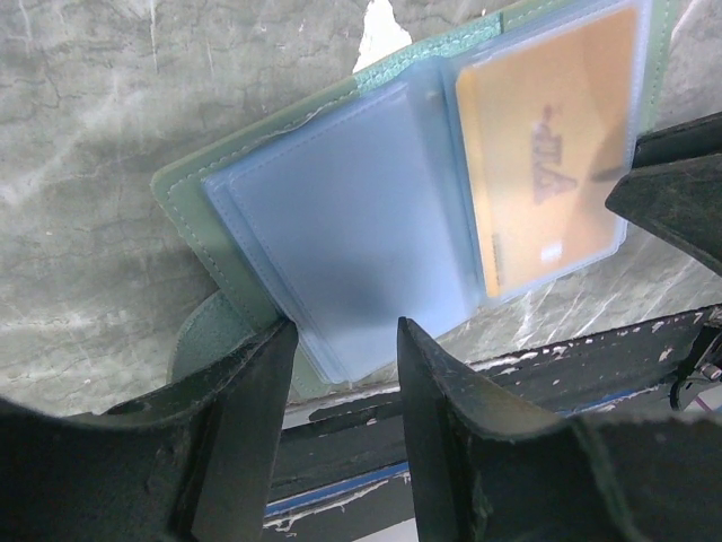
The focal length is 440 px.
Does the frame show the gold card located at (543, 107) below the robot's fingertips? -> No
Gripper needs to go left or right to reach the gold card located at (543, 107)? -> Right
